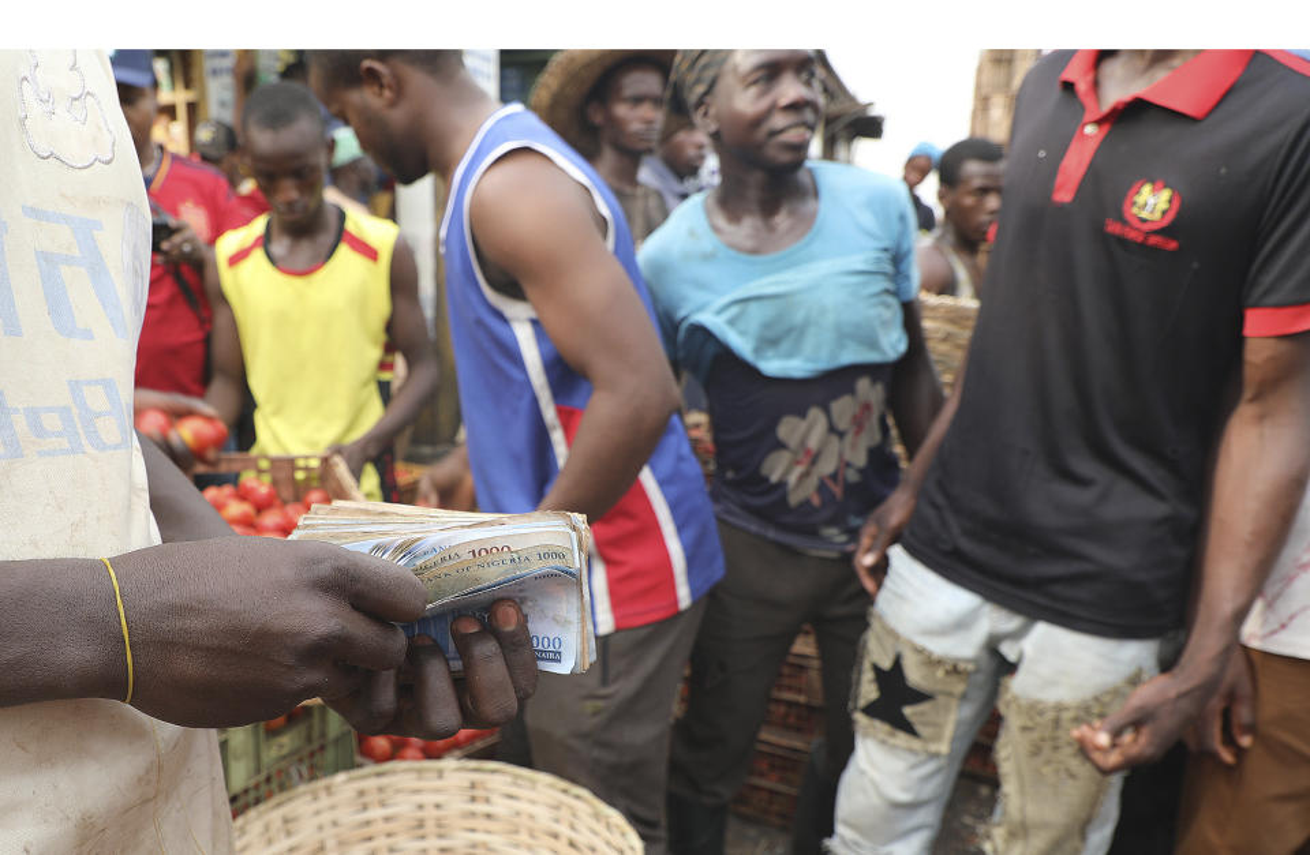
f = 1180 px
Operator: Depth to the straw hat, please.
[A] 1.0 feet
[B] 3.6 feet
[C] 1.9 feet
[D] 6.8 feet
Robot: D
